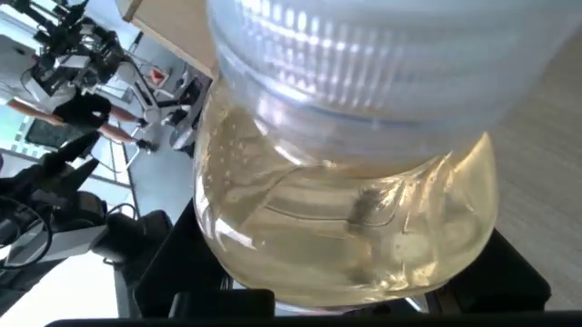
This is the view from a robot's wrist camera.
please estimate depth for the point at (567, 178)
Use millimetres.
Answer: 291 mm
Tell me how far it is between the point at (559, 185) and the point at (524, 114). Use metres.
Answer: 0.089 m
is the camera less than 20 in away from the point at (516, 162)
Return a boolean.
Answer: true
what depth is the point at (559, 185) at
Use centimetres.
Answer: 29.2 cm
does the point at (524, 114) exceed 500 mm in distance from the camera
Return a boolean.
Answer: false
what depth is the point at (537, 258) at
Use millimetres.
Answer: 282 mm
